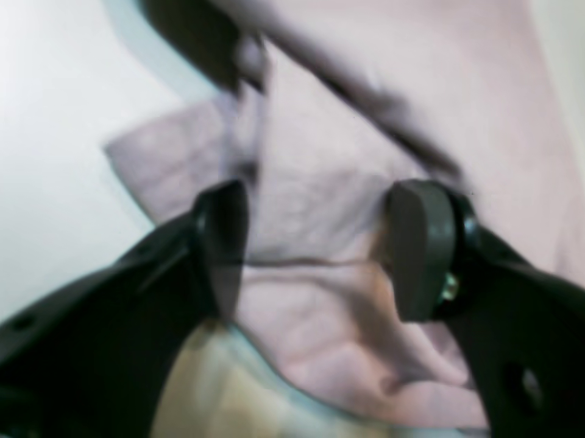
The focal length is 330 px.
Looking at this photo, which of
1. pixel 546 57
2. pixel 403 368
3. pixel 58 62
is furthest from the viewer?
pixel 546 57

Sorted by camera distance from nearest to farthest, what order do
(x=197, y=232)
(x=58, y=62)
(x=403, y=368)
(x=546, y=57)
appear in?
(x=197, y=232), (x=58, y=62), (x=403, y=368), (x=546, y=57)

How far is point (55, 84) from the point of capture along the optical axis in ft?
0.35

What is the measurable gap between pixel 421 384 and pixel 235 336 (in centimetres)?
9.2

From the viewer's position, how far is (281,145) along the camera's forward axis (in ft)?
0.42

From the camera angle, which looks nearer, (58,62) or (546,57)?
(58,62)

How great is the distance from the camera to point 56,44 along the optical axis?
109mm

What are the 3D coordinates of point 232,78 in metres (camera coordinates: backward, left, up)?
(-0.133, 0.023, 0.055)

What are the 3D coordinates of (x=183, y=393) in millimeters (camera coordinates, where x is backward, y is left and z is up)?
(-118, 37, -61)

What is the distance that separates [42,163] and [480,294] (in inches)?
5.02

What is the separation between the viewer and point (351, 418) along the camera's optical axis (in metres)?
0.14

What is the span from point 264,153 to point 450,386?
0.465 ft

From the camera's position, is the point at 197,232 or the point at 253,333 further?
the point at 253,333

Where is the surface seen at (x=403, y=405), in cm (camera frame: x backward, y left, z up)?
(-14.6, -5.1, -8.5)

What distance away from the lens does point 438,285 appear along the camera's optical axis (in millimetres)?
83

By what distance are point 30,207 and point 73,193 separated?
0.036 ft

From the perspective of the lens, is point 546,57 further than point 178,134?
Yes

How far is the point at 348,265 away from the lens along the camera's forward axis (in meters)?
0.14

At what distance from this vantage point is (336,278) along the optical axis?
137 millimetres

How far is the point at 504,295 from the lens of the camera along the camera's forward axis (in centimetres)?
6.8

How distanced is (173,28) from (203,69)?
1.6 centimetres

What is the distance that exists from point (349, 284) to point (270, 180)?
55 millimetres

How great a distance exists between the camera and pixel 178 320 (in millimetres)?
82
